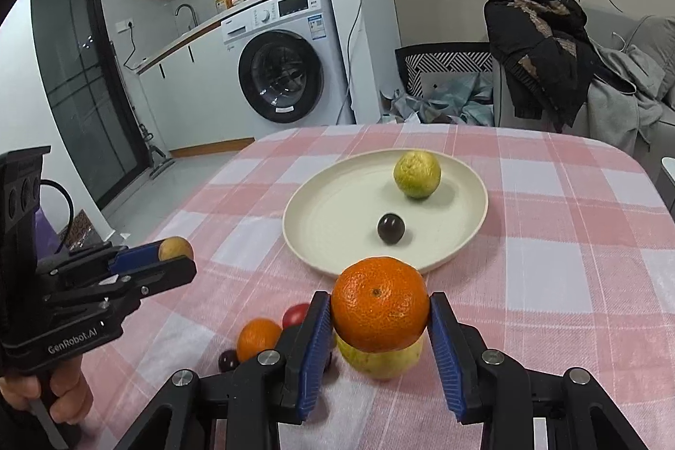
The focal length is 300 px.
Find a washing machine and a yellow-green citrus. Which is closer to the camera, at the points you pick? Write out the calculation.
Washing machine: pixel (287, 81), depth ~ 131.5 cm
Yellow-green citrus: pixel (417, 174), depth ~ 26.6 cm
Depths: 26.6 < 131.5
Closer to the camera: yellow-green citrus
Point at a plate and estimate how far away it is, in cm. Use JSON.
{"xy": [326, 233], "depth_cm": 27.7}
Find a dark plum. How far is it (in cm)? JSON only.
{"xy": [227, 360], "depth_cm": 16.7}
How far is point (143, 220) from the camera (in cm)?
126.5
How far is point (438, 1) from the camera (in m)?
1.159
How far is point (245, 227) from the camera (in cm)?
30.9
